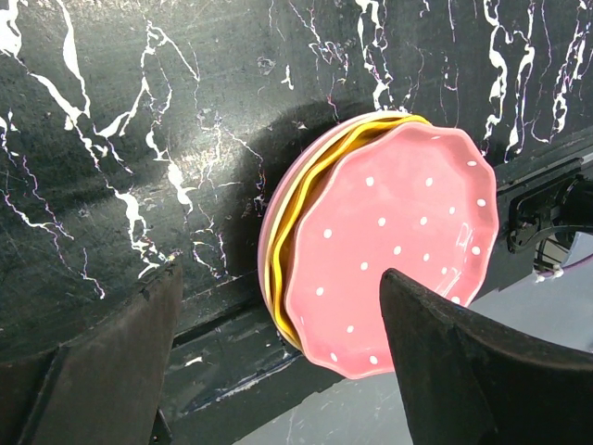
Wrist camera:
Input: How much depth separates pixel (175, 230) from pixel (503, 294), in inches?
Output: 9 inches.
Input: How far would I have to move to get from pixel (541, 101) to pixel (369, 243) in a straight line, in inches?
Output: 11 inches.
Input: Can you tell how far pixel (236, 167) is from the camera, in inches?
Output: 11 inches.
